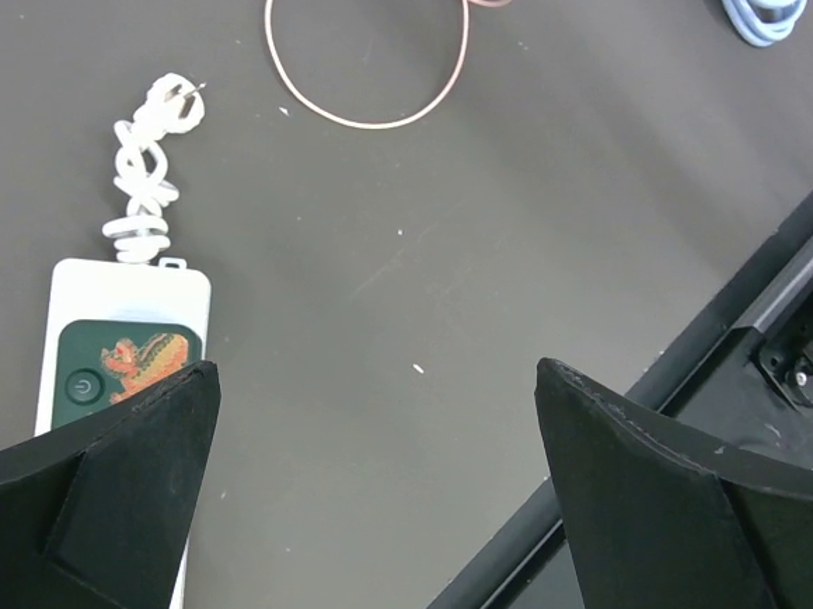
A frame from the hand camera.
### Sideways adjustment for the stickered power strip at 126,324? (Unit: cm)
Maybe 10.7 cm left.

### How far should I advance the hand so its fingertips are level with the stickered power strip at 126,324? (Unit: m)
The stickered power strip at 126,324 is 0.062 m ahead.

